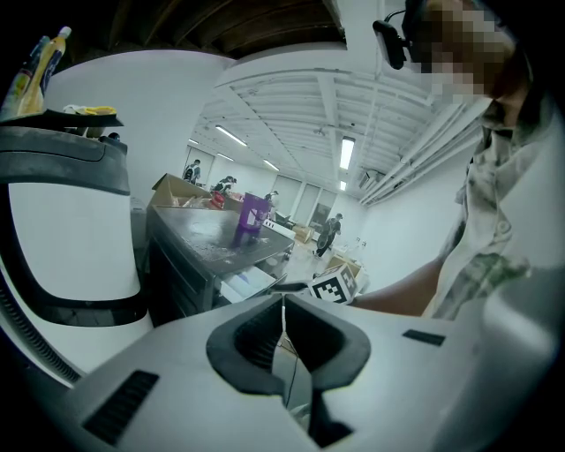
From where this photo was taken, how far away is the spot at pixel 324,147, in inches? 118.7 in
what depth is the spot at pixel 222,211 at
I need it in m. 0.871 m
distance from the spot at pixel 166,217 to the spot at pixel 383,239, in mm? 3473 mm
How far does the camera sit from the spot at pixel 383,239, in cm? 253.9 cm
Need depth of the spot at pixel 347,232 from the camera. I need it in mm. 4662 mm
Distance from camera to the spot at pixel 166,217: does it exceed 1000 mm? No
